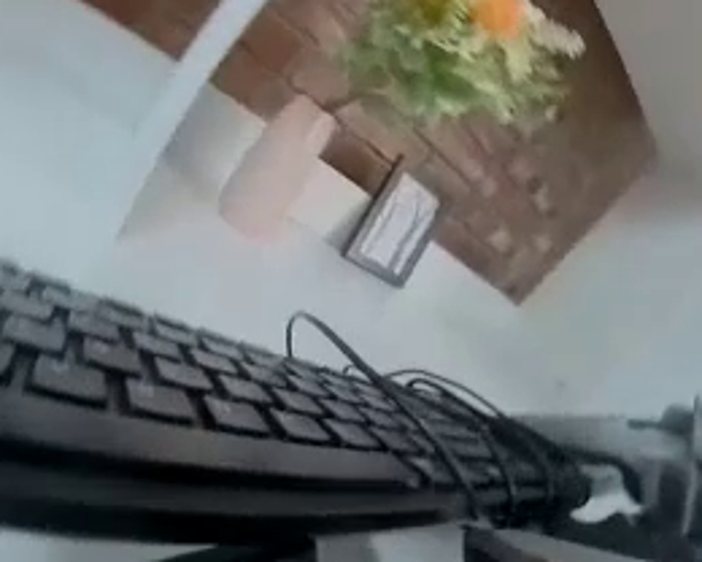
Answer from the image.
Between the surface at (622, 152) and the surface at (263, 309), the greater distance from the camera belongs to the surface at (622, 152).
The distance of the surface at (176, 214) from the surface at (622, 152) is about 837 mm.
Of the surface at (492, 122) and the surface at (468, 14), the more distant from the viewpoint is the surface at (492, 122).
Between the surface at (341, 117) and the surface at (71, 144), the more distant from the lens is the surface at (341, 117).
